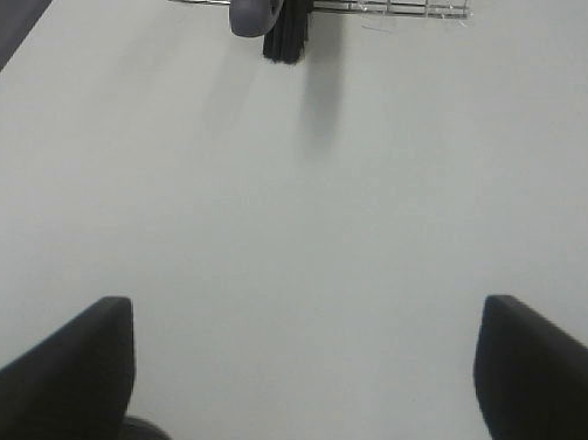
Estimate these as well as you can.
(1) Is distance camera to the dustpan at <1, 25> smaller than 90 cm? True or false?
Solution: True.
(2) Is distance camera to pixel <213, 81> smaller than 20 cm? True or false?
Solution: False.
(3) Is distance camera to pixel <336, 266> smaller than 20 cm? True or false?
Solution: False.
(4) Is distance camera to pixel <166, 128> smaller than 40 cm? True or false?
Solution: False.
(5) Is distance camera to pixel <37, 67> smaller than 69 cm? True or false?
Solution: True.
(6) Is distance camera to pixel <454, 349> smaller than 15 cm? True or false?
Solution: False.
